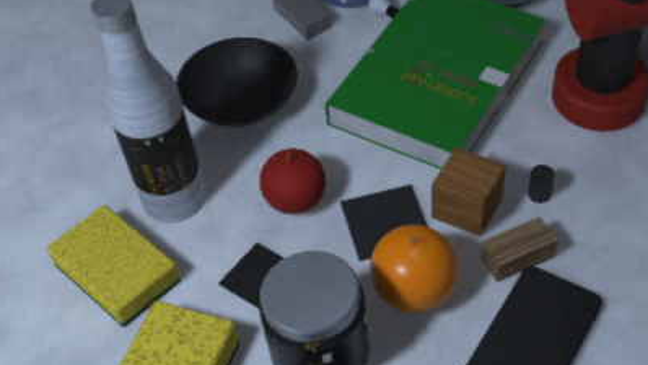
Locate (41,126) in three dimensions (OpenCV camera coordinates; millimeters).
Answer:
(-278, -55, 1008)

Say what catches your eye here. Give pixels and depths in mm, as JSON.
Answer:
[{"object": "block", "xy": [468, 191], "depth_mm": 848}, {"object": "phone", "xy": [526, 352], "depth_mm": 789}]

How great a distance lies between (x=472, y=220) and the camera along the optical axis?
0.864 metres

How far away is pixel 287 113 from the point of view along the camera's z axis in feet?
3.258

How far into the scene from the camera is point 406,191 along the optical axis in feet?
2.998

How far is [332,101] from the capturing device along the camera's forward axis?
3.137 ft

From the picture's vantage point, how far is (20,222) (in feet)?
3.057

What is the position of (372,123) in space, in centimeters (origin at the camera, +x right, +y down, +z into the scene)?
(4.6, -5.6, 94.0)

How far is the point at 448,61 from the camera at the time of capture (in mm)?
979

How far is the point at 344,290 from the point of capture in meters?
0.739

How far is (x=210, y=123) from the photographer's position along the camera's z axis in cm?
95.8
